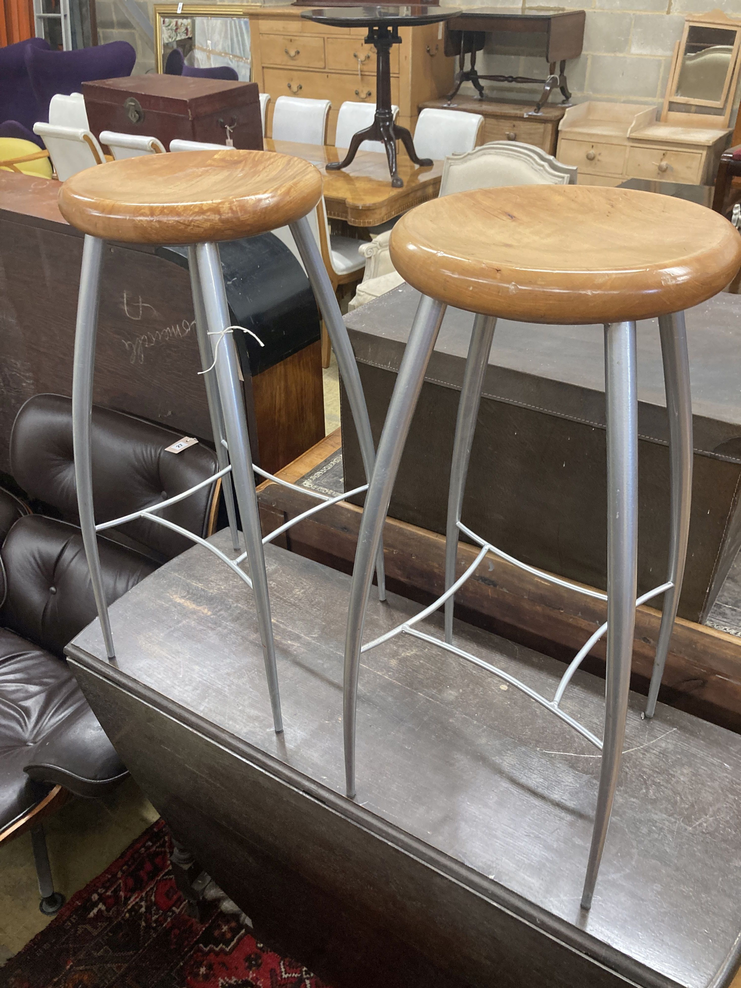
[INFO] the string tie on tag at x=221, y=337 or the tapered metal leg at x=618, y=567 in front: the tapered metal leg
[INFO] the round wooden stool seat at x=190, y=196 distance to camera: 1.42 m
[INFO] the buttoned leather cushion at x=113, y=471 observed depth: 2.66 m
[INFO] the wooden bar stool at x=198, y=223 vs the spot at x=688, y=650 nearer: the wooden bar stool at x=198, y=223
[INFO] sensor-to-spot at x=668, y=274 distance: 1.15 m
